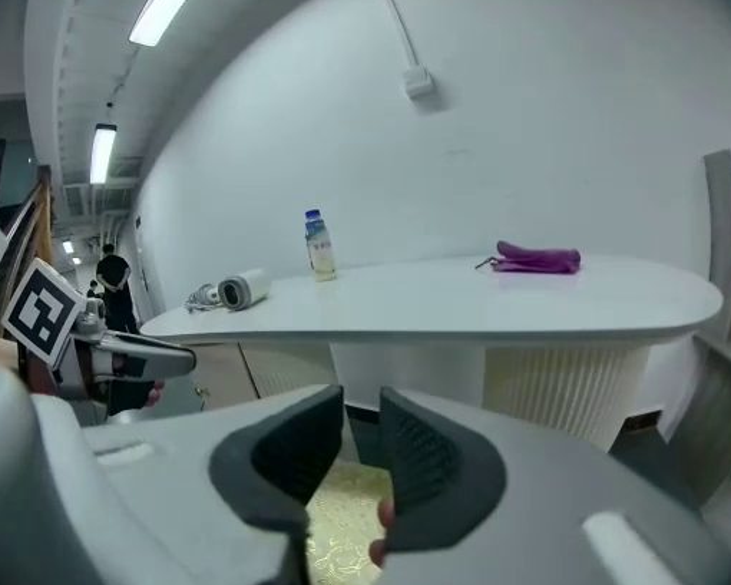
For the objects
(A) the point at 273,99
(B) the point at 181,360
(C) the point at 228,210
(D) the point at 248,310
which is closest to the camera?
(B) the point at 181,360

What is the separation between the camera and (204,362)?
41.4cm

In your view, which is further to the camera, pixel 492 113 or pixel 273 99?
pixel 273 99

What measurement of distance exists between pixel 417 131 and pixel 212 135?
129.1cm

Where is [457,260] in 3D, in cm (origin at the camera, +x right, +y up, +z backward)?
(26.7, 9.1, -59.3)

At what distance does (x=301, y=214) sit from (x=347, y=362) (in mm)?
661

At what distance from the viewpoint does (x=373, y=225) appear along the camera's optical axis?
74.0cm

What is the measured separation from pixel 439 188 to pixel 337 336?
1.927 ft

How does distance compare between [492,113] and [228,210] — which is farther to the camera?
[228,210]

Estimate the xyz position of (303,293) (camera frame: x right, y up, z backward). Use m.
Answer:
(-0.142, -0.002, -0.482)

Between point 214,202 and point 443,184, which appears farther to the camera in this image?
point 214,202

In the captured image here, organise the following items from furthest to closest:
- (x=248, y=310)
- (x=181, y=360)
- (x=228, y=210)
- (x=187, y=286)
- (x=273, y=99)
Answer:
(x=187, y=286) → (x=228, y=210) → (x=273, y=99) → (x=248, y=310) → (x=181, y=360)

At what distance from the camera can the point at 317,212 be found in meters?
0.567

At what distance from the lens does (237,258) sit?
113.3 centimetres

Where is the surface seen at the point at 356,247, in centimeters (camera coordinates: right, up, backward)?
(-3.5, 16.8, -79.2)

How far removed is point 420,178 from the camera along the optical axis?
62.6cm

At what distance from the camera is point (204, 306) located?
457 millimetres

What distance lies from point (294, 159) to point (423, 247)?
0.654 m

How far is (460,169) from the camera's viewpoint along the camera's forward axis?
1.864 feet

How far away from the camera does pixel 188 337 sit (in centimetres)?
27.5

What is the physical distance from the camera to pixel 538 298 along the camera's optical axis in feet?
0.726

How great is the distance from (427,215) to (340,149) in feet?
1.351

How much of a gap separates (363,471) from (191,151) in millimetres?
2032
